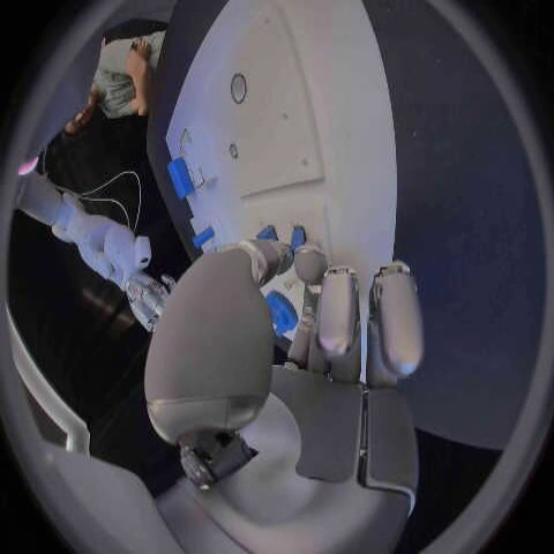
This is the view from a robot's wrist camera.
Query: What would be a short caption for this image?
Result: Robot hand reaching toward blue parts
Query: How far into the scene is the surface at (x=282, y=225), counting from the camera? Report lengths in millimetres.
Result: 151 millimetres.
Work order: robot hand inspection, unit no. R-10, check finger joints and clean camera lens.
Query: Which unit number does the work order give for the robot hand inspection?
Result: The work order gives the unit number as R-10.
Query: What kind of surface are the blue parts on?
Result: A smooth white panel
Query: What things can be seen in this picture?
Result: A grey robot hand, a white panel with blue parts on it, another robotic arm with a hand, some thin white cables and part of a person are in view.
